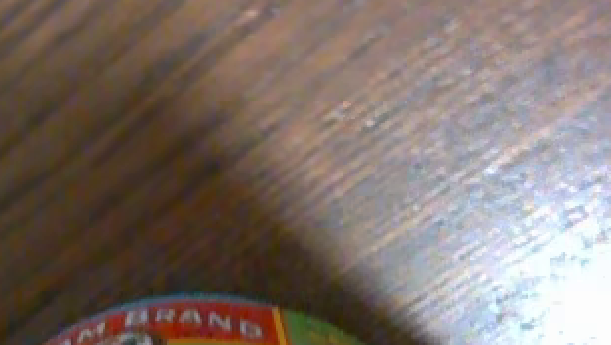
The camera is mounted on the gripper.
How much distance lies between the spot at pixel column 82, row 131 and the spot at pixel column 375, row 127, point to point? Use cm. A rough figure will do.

4 cm

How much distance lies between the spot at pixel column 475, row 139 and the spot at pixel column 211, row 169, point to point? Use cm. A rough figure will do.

4 cm

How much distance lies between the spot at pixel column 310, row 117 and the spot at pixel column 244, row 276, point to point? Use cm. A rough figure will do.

2 cm

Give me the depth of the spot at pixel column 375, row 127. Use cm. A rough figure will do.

9 cm

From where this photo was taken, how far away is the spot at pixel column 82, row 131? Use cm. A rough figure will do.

8 cm

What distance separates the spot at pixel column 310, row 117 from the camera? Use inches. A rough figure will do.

3 in

